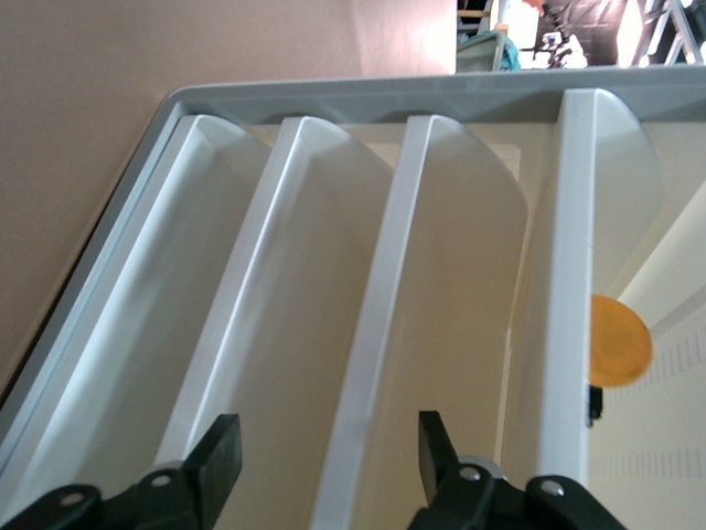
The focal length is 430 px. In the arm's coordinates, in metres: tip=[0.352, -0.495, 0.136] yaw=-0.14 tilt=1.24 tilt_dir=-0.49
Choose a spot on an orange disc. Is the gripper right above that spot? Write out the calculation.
Orange disc: pixel (621, 342)
Going straight down, the gripper lands at: (329, 431)
Offset right in the image ~ 0.048 m
Offset up in the image ~ 0.031 m
Image right, in the arm's axes = (cos(yaw), sin(yaw)) = (cos(-0.14), sin(-0.14)) = (0.990, -0.140)
Image up, in the arm's axes = (-sin(yaw), cos(yaw)) = (0.140, 0.990)
Move = offset right * image right + offset up * image up = 0.048 * (0.990, -0.140) + 0.031 * (0.140, 0.990) = (0.052, 0.024) m
Target = tip + move = (0.352, -0.495) + (0.052, 0.024) = (0.404, -0.471) m
Distance to move = sqrt(0.052**2 + 0.024**2) = 0.057 m
Lined up (within 0.02 m)? 0.057 >= 0.02, so no
